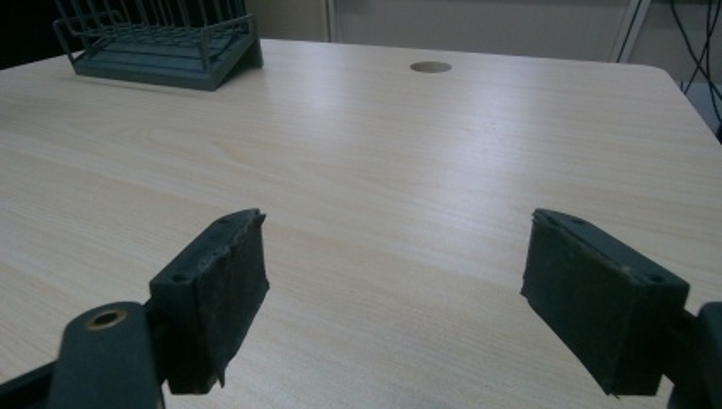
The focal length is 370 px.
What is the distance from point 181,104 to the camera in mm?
395

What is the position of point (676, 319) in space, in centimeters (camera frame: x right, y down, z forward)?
(5.6, 2.0, 6.4)

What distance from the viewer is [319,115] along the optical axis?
372 millimetres

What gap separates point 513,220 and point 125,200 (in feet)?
0.868

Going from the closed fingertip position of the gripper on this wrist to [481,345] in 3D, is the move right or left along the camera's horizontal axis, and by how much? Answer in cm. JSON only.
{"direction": "right", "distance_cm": 4.5}

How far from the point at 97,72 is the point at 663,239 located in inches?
24.07

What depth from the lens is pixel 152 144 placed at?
0.324 metres

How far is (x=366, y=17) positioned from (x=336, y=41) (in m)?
0.201

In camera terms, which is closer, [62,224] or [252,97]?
[62,224]

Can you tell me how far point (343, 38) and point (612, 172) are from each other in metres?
1.677

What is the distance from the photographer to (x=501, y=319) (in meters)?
0.177

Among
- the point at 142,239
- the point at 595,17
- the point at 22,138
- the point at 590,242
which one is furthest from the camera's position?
the point at 595,17

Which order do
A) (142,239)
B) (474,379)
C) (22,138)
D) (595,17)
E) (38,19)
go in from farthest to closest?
(595,17), (38,19), (22,138), (142,239), (474,379)

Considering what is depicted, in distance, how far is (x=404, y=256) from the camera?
8.34 inches

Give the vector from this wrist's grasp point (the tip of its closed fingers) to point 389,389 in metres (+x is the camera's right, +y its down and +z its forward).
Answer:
(0.003, 0.069, 0.039)

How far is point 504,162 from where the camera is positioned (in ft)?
0.958

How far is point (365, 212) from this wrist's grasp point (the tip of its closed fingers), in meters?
0.132

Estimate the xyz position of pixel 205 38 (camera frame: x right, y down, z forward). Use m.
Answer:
(-0.179, -0.191, 0.425)

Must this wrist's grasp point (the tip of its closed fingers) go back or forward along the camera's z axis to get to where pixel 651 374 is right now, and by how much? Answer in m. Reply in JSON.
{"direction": "back", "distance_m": 0.044}

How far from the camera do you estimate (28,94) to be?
44.1 cm

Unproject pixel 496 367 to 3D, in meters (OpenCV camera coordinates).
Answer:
(0.058, 0.070, 0.158)

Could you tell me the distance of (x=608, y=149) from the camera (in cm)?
30.5

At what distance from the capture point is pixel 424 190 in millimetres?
262

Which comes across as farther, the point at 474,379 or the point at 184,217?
the point at 184,217

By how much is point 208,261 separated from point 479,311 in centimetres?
14.8

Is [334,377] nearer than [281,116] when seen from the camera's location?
Yes

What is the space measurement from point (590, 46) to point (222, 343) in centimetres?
180.1
